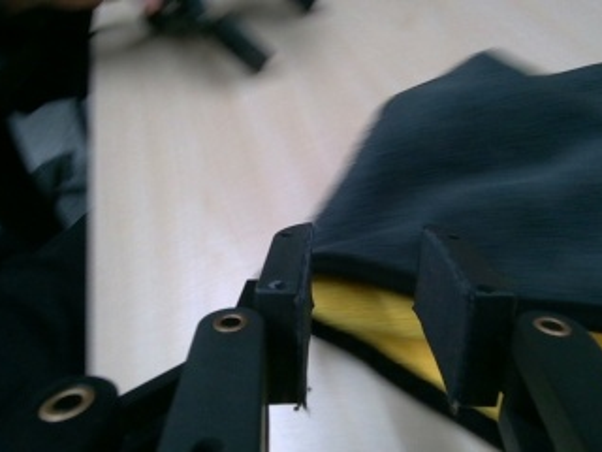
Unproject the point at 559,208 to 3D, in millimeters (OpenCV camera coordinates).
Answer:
(102, -7, 154)

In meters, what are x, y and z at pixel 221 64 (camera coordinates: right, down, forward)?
(-0.061, -0.124, 0.317)

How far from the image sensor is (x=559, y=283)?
0.446 feet

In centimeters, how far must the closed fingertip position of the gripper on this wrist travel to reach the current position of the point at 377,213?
5.4

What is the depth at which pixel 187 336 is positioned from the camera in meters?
0.190

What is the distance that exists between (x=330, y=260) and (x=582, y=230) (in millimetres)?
98

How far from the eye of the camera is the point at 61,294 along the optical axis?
321 millimetres

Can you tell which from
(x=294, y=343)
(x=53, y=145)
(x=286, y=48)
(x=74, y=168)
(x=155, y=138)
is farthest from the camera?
(x=53, y=145)

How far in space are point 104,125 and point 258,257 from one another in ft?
0.579

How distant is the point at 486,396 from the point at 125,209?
0.226 metres

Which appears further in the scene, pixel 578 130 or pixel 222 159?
pixel 222 159

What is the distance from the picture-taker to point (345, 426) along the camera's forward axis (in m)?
0.154

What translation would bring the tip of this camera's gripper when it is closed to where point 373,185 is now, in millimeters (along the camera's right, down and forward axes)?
(14, -25, 53)

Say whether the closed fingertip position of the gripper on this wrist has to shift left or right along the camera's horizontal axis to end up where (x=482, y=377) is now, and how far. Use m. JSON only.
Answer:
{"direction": "right", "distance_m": 0.018}

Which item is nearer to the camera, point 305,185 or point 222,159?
point 305,185

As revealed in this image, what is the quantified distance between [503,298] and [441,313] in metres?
0.018

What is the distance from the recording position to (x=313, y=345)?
0.175 metres

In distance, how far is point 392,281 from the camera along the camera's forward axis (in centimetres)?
14.6

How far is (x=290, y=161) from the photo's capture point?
243 millimetres

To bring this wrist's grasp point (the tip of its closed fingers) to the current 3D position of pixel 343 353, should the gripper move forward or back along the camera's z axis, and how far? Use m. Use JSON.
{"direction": "forward", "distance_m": 0.059}

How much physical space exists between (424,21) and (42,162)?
148.8 cm

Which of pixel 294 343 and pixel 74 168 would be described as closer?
pixel 294 343

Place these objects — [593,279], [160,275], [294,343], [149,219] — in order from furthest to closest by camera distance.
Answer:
[149,219]
[160,275]
[593,279]
[294,343]

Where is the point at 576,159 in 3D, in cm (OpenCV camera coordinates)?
(11.7, -2.8, 16.6)

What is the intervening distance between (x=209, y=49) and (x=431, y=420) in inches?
12.14

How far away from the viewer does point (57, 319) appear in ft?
0.994

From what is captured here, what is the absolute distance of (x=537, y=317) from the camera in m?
0.068
